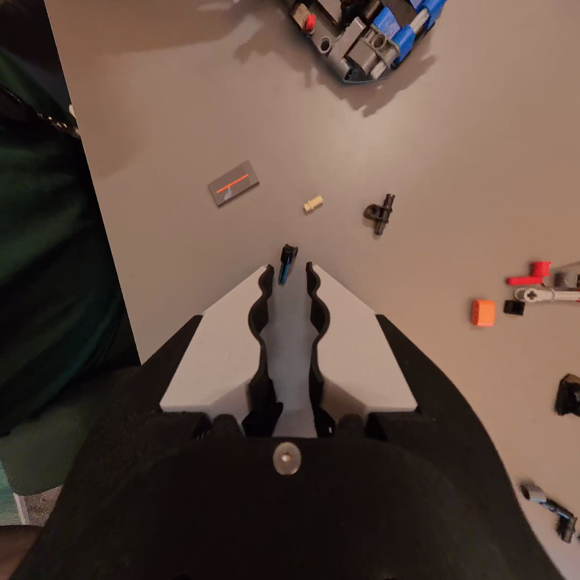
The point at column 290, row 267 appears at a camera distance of 16.2 cm.
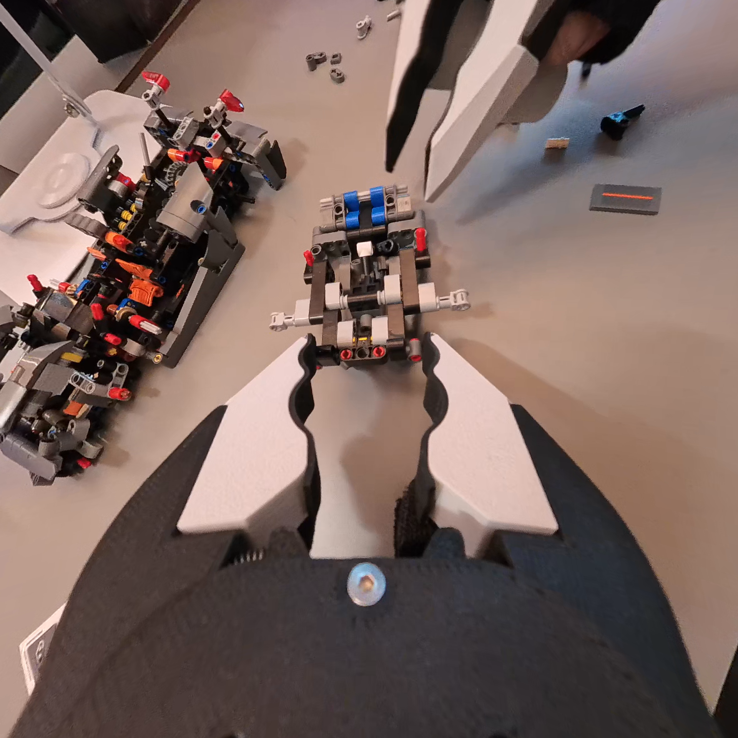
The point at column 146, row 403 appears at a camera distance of 21.2 cm.
